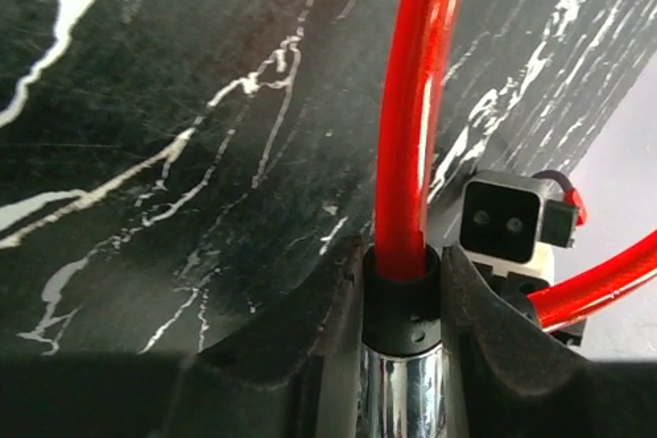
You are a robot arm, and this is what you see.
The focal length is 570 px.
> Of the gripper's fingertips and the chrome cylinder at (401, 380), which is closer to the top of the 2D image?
the gripper's fingertips
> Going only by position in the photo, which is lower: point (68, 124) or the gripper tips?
the gripper tips
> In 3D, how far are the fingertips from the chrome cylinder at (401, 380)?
~32 mm
